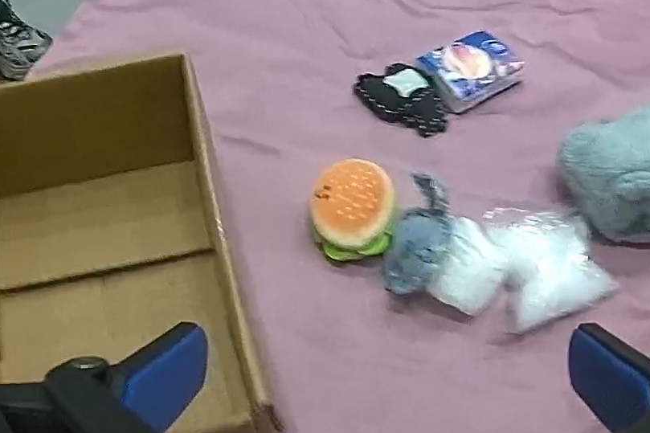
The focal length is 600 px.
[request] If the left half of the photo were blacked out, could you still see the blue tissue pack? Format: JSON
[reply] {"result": "yes"}
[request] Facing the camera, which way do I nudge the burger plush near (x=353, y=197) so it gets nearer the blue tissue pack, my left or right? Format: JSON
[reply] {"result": "left"}
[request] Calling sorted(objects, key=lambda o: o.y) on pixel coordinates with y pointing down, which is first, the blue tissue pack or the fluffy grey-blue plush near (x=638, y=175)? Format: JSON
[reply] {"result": "the blue tissue pack"}
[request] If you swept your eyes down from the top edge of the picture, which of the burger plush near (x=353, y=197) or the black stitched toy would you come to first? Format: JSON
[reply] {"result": "the black stitched toy"}
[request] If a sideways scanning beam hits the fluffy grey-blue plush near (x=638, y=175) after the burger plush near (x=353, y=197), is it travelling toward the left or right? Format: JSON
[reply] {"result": "right"}
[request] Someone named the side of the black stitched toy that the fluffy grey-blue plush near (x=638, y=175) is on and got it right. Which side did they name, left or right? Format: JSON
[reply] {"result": "right"}
